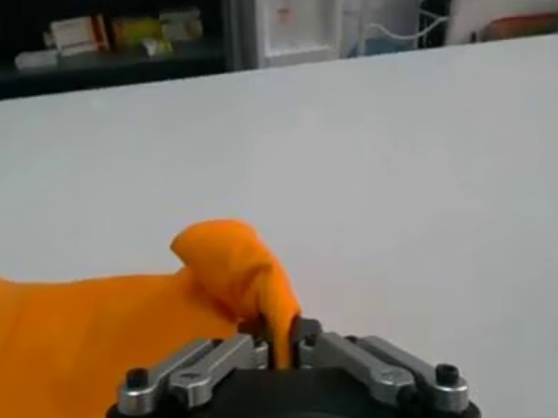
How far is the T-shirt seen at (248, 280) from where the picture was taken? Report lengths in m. about 0.261 meters
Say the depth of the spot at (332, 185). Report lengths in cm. about 42.4 centimeters
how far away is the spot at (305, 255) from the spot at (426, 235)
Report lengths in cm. about 9.7 centimeters
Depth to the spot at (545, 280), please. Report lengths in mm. about 333 millimeters
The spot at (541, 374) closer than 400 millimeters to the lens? yes
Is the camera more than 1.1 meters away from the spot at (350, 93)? no
